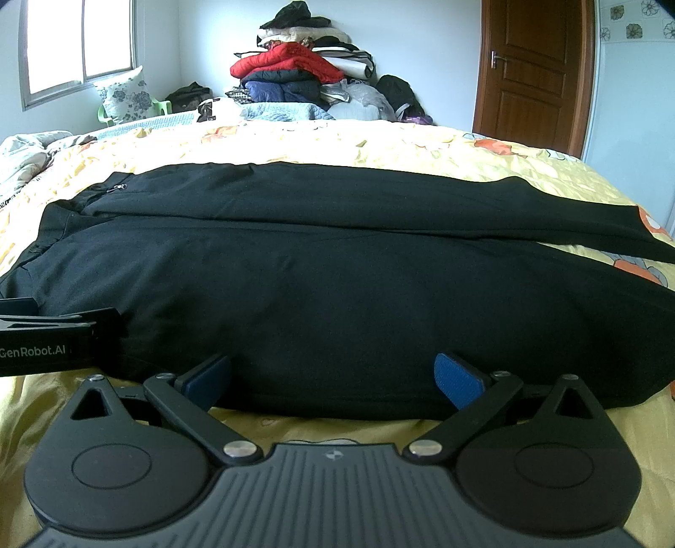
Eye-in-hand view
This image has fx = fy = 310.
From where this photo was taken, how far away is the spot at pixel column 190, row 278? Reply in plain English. The photo places the spot at pixel column 190, row 278 at a depth of 0.171 m.
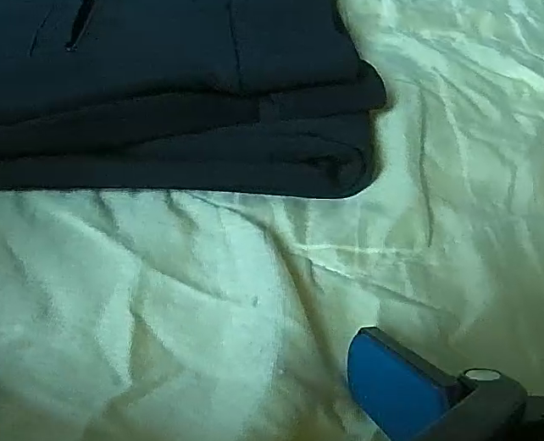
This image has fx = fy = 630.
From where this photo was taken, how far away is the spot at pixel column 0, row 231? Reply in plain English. The photo places the spot at pixel column 0, row 231 at a depth of 0.173 m.
